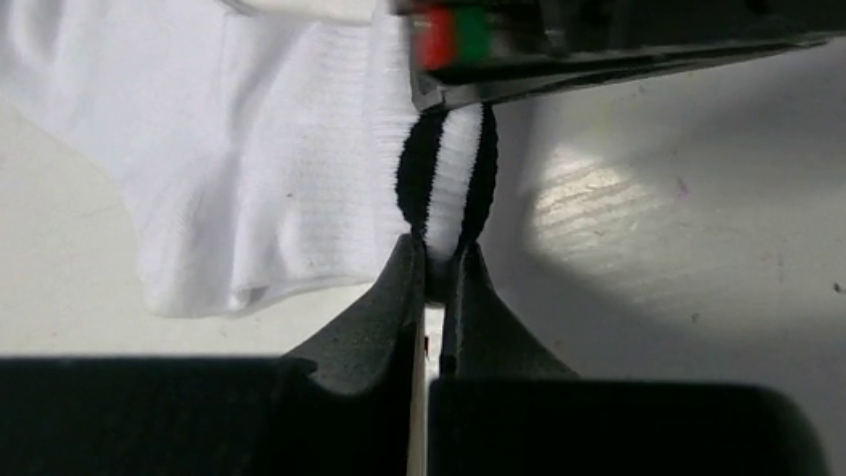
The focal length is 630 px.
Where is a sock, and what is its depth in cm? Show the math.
Location: (246, 129)
Opposite edges: (144, 283), (247, 9)
Size in pixels = √((247 − 144)² + (283 − 9)²) = 293 px
Physical size ≈ 9.2 cm
Depth = focal length × physical size / size in pixels = 630 × 9.2 / 293 = 19.8 cm
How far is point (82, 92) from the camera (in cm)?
24.0
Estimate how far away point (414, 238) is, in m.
0.14
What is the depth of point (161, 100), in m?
0.22
